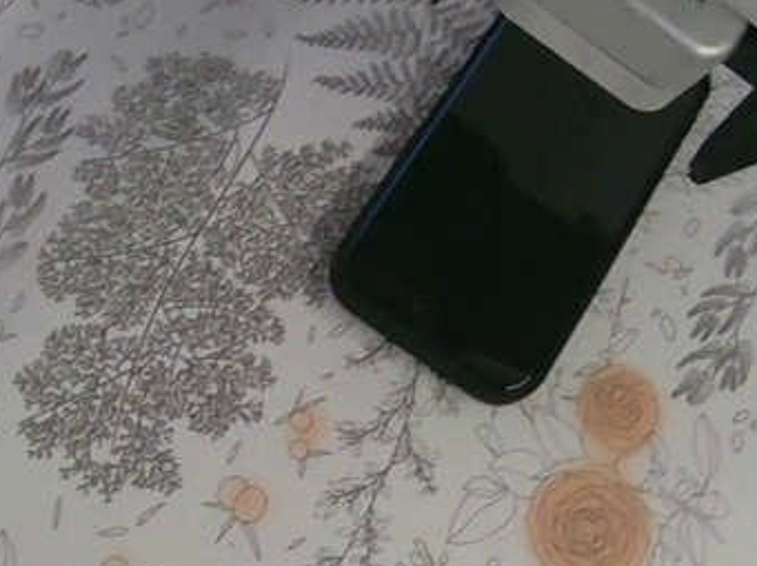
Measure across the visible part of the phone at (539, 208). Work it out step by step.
Physical span: about 7.6 cm
Endpoints: (416, 134), (616, 254)
Span in the image = sqrt((616 - 416)^2 + (254 - 134)^2) = 233 px
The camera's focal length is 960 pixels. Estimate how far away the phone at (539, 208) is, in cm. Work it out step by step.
Distance from the camera = focal length * physical span / span in the image = 960 * 7.6 / 233 = 31.3 cm
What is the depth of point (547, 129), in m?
0.320
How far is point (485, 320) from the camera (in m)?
0.298
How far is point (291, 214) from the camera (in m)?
0.314
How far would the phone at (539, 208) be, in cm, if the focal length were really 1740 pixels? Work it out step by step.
Distance from the camera = focal length * physical span / span in the image = 1740 * 7.6 / 233 = 56.8 cm
